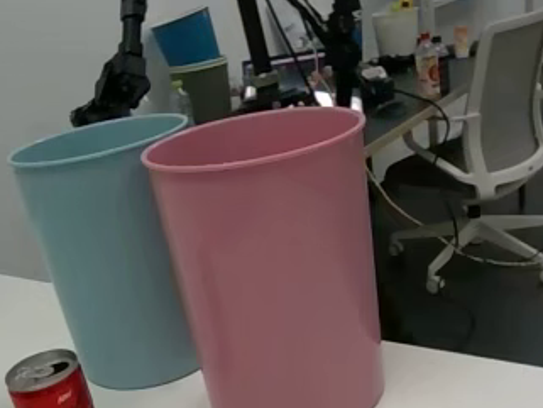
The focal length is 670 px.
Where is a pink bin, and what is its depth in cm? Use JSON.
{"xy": [271, 246], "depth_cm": 43.7}
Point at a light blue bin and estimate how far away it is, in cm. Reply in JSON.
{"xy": [93, 212], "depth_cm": 54.3}
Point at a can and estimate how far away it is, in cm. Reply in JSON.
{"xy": [54, 405], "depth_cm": 45.4}
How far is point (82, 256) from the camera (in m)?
0.565
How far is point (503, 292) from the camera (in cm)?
241.7
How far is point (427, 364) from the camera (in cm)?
57.2
